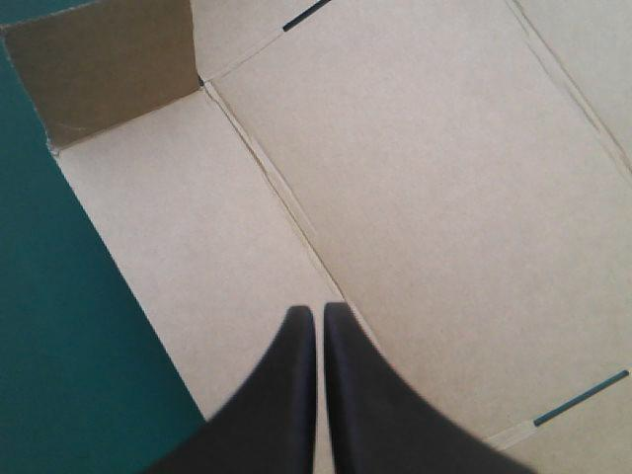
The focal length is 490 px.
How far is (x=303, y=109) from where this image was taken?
30.3cm

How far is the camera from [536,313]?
28.5 centimetres

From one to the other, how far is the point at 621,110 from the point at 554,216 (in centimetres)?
7.0

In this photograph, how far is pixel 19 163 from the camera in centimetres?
32.8

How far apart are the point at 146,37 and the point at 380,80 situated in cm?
13.4

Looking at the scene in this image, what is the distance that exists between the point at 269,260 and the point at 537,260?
0.16 m

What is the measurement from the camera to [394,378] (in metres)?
0.08

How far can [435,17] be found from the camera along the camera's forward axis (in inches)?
11.48

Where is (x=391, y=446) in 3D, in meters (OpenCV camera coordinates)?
(0.010, 0.030, 0.062)

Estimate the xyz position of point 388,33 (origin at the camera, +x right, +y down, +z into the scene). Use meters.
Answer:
(0.046, -0.108, 0.296)

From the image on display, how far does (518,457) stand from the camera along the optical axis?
0.29 m

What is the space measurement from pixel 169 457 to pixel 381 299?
24.3 centimetres

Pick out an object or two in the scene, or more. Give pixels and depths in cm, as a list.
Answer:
- board (444, 197): 29.2 cm

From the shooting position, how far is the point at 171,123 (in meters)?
0.31

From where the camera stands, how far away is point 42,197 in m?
0.33

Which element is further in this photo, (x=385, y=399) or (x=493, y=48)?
(x=493, y=48)

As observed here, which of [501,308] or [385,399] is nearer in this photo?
[385,399]
